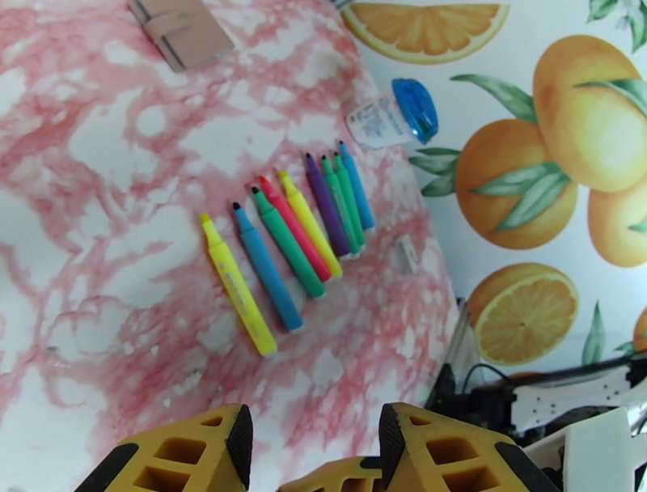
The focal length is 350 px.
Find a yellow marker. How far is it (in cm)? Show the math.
Location: (238, 293)
Edges: (201, 216), (269, 353)
Size in pixels = sqrt((269 - 201)^2 + (353 - 216)^2) = 153 px
Physical size ≈ 11.9 cm
Distance from the camera = focal length * physical size / size in pixels = 350 * 11.9 / 153 = 27.2 cm
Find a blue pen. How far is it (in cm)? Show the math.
Location: (252, 241)
Edges: (233, 204), (296, 328)
Size in pixels = sqrt((296 - 233)^2 + (328 - 204)^2) = 139 px
Physical size ≈ 11.9 cm
Distance from the camera = focal length * physical size / size in pixels = 350 * 11.9 / 139 = 30.0 cm
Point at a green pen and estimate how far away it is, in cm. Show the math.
Location: (279, 231)
Edges: (252, 187), (319, 296)
Size in pixels = sqrt((319 - 252)^2 + (296 - 187)^2) = 128 px
Physical size ≈ 11.9 cm
Distance from the camera = focal length * physical size / size in pixels = 350 * 11.9 / 128 = 32.5 cm
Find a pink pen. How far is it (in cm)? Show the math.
Location: (277, 201)
Edges: (261, 175), (329, 278)
Size in pixels = sqrt((329 - 261)^2 + (278 - 175)^2) = 123 px
Physical size ≈ 11.9 cm
Distance from the camera = focal length * physical size / size in pixels = 350 * 11.9 / 123 = 33.9 cm
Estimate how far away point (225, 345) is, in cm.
24.9
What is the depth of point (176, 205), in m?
0.24
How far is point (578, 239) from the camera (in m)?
0.53
